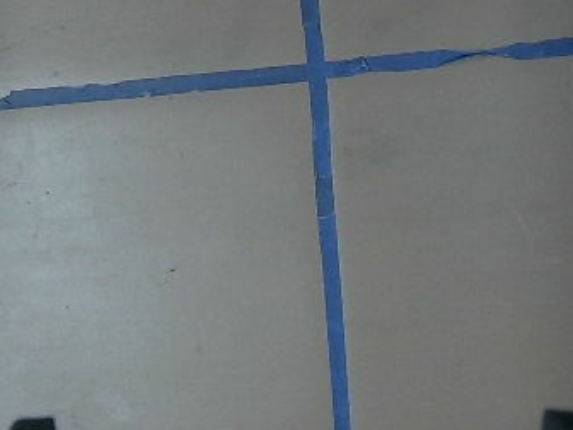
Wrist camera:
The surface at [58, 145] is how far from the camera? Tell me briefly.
44.8 cm, roughly.
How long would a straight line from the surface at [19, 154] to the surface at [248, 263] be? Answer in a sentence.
The distance is about 14.8 cm.
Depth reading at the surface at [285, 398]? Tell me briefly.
Looks like 49.6 cm.
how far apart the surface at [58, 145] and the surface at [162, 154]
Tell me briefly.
roughly 6.0 cm
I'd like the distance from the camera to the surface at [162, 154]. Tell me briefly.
Maybe 45.1 cm.
